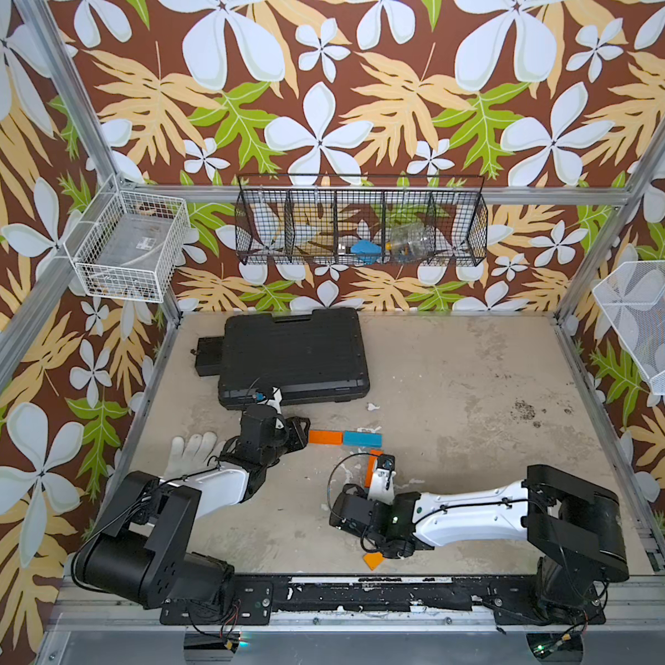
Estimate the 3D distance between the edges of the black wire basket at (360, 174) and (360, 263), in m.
0.21
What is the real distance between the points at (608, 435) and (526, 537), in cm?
74.3
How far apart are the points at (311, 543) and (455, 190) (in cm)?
84.4
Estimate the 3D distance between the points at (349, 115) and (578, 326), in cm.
88.4
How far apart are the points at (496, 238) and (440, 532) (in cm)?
79.1
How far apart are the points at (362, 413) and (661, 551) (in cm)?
69.3
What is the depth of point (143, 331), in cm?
110.2
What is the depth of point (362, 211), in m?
0.98
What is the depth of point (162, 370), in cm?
113.4
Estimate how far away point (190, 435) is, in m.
0.97
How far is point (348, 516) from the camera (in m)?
0.64
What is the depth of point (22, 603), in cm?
67.9
